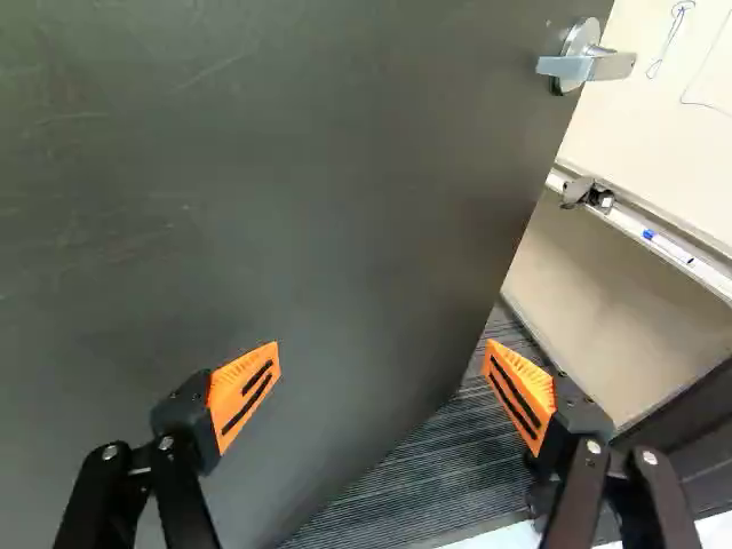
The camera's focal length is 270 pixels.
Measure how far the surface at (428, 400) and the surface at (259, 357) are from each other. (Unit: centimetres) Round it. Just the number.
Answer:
78
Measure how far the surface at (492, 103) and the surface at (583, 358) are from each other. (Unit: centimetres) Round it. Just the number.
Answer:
108
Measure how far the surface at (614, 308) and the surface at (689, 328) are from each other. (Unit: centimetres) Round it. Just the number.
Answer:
20
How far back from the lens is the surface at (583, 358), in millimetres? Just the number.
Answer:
1016
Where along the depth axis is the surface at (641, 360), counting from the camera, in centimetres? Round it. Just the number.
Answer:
83
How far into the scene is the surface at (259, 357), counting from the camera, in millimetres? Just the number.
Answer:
166
